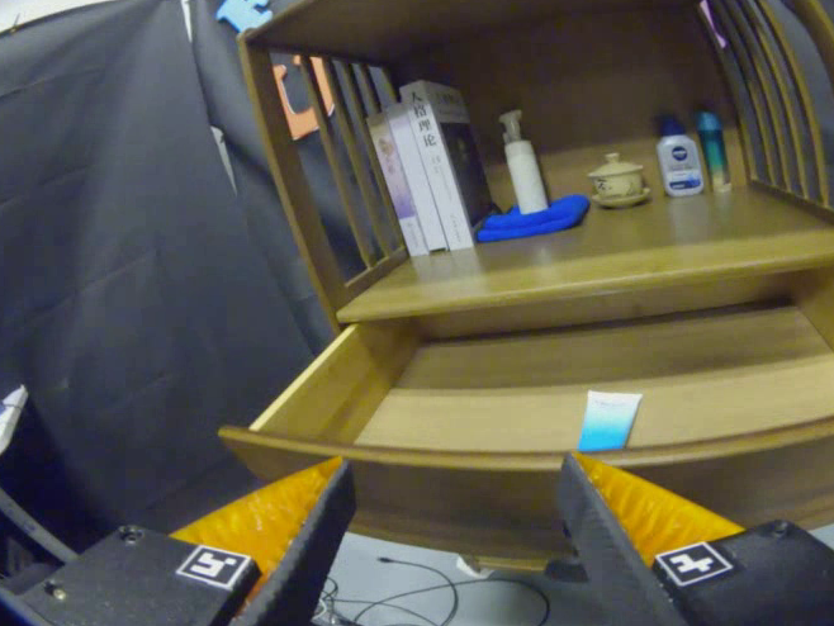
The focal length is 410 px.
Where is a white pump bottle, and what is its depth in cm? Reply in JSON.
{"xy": [524, 162], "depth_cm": 56.5}
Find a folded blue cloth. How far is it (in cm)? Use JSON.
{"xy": [532, 218], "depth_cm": 52.0}
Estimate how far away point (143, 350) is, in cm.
82.9
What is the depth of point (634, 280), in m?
0.31
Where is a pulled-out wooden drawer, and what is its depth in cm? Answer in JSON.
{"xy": [501, 484], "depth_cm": 15.9}
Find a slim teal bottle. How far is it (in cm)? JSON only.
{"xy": [714, 151], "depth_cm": 48.0}
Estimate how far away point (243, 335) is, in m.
1.09
